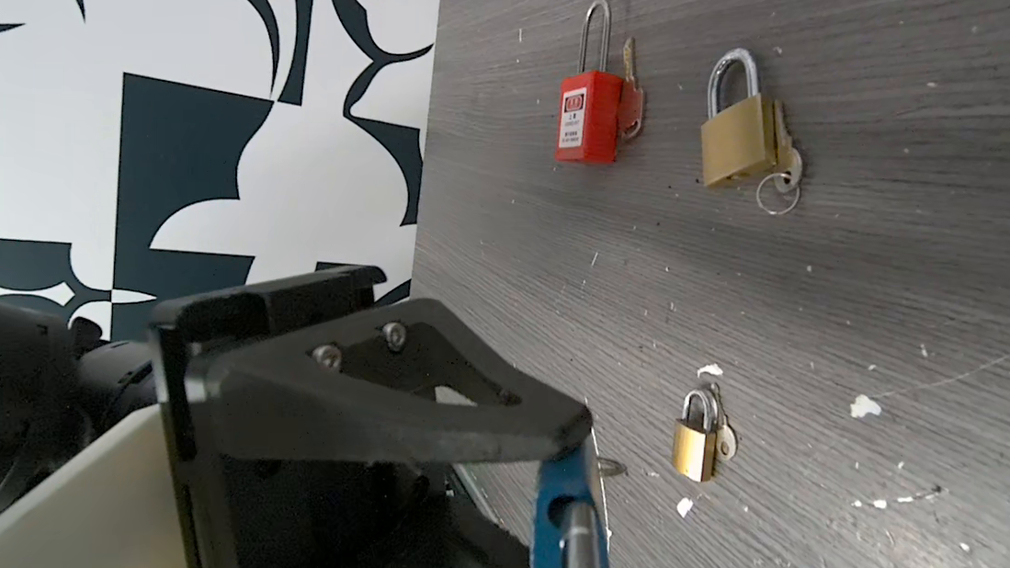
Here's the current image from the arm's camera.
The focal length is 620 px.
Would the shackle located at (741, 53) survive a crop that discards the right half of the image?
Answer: no
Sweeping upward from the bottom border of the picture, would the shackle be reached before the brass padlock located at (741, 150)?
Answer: no
